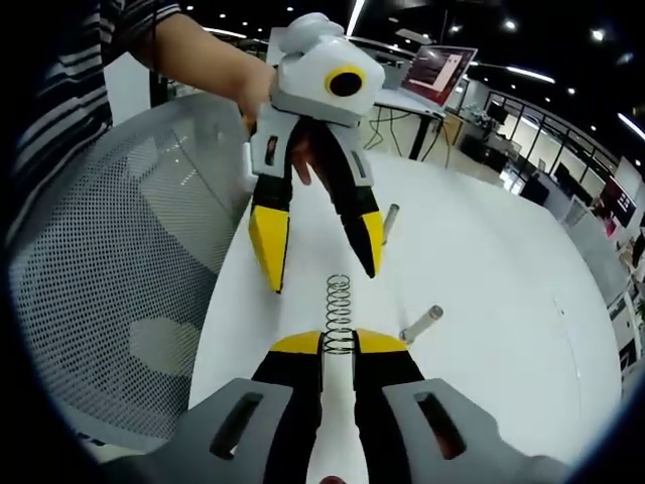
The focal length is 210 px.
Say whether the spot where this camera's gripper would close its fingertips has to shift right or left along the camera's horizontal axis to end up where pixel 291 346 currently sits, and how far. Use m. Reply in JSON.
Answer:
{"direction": "left", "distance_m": 0.022}

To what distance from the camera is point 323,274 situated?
225mm

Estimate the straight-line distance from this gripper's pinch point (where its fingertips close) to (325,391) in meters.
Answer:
0.061

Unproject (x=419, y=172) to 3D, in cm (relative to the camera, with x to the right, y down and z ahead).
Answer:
(22.1, -16.7, 48.1)

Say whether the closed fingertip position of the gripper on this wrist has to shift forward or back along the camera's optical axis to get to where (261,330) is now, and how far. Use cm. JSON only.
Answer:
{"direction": "forward", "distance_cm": 4.5}

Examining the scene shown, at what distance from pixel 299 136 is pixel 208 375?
0.215 meters

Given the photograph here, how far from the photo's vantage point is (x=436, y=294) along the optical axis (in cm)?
22.5

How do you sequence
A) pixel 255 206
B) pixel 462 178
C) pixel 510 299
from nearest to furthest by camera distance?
pixel 255 206 < pixel 510 299 < pixel 462 178

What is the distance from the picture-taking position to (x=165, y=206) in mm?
180

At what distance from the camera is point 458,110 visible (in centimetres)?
368.5

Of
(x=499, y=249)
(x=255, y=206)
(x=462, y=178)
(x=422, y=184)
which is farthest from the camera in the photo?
(x=462, y=178)

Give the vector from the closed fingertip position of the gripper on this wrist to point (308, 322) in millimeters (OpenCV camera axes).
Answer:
(-24, 13, 58)

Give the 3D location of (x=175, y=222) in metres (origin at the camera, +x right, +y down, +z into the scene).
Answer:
(-0.173, -0.020, 0.193)

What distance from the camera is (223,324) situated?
0.166 meters

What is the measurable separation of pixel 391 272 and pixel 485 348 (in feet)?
0.500

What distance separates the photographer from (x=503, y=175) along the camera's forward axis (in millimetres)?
3476

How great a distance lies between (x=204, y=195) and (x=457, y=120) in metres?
5.049

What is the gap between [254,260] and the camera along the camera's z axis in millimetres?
224

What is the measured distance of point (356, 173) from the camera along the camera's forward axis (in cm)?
15.3

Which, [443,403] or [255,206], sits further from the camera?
[255,206]

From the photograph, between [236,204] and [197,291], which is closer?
[197,291]

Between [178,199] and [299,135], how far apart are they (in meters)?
0.160

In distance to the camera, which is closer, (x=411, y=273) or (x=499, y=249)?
(x=411, y=273)

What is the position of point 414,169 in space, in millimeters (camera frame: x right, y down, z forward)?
(210, -176, 488)

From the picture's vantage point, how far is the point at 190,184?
0.715 ft

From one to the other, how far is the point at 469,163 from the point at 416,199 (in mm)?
4200

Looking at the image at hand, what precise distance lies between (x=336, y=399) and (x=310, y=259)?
0.489ft
